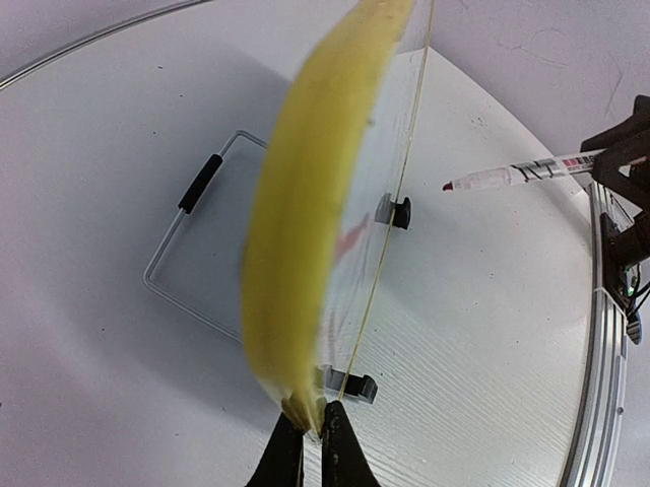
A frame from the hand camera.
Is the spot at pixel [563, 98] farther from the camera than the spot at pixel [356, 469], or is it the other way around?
the spot at pixel [563, 98]

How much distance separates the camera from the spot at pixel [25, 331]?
163 mm

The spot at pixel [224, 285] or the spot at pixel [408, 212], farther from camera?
the spot at pixel [408, 212]

